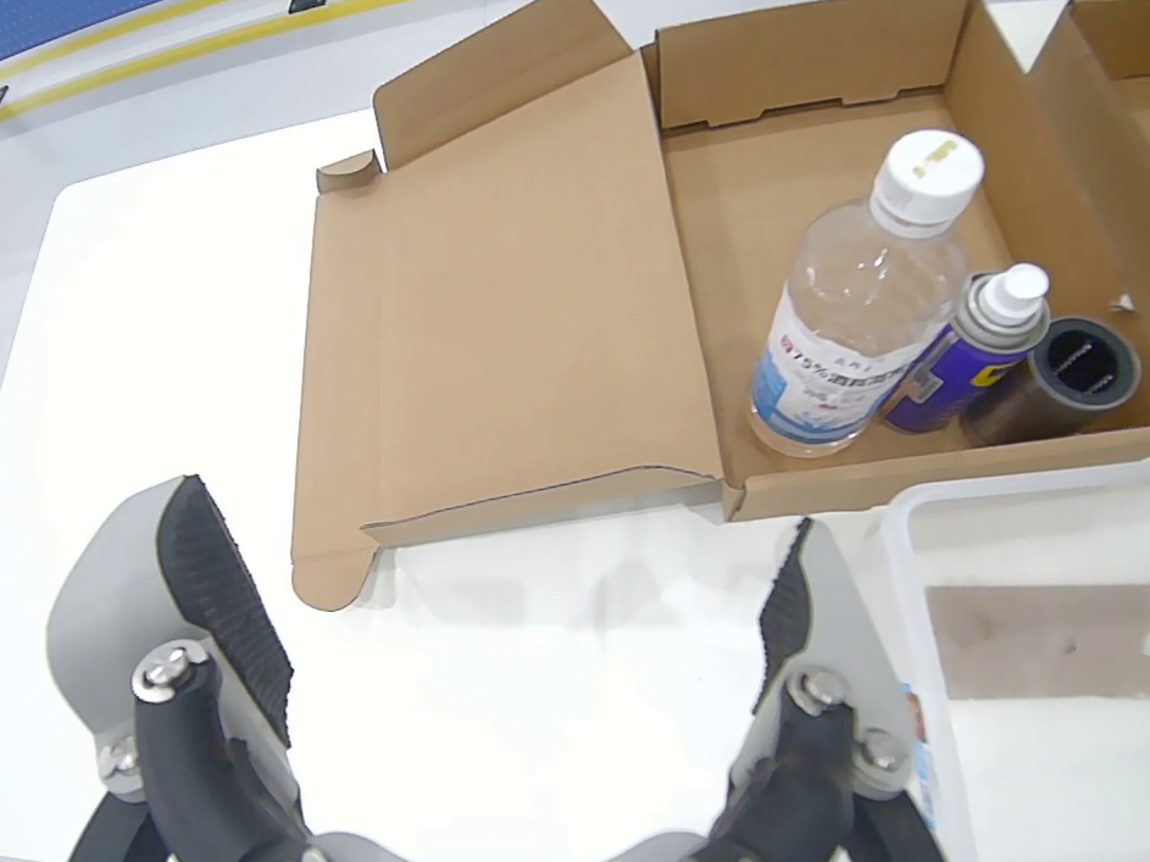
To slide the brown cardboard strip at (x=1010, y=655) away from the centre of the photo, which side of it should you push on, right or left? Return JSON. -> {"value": "left"}
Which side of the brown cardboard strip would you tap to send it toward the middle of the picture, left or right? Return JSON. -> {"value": "right"}
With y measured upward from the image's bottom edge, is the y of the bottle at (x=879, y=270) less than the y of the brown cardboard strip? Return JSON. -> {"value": "no"}
